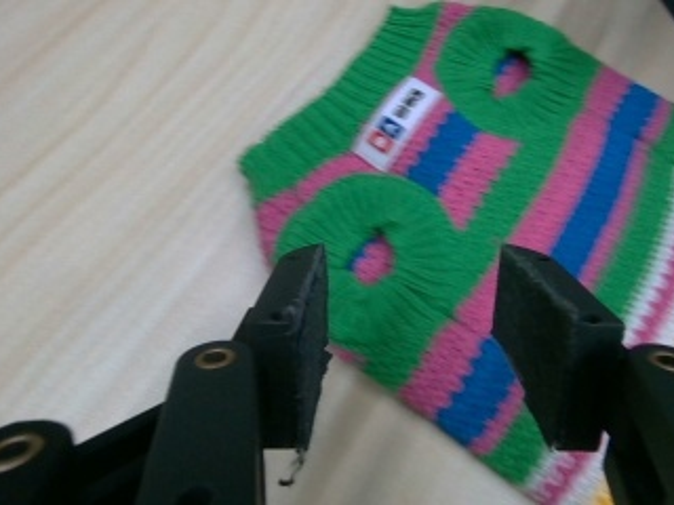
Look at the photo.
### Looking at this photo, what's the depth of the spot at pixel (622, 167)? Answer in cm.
From the viewpoint of this photo, the spot at pixel (622, 167) is 17.0 cm away.

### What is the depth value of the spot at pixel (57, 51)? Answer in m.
The camera sees the spot at pixel (57, 51) at a depth of 0.197 m.

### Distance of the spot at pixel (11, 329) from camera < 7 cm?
Nope.

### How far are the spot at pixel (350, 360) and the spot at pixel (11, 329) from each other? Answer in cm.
The actual distance between the spot at pixel (350, 360) and the spot at pixel (11, 329) is close to 11.1 cm.

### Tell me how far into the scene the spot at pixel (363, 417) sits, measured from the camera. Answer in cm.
The spot at pixel (363, 417) sits 14.6 cm from the camera.

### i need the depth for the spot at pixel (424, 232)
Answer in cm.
From the lens, the spot at pixel (424, 232) is about 16.1 cm away.

